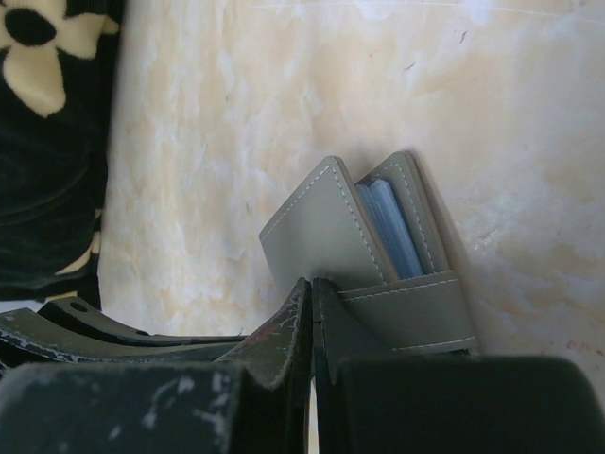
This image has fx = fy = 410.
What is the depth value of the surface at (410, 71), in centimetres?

12.5

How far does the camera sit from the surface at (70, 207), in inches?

18.7

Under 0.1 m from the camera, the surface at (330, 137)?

No

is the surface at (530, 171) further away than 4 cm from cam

Yes

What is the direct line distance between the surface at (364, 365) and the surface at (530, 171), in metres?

0.087

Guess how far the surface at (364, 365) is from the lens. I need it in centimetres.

3.4

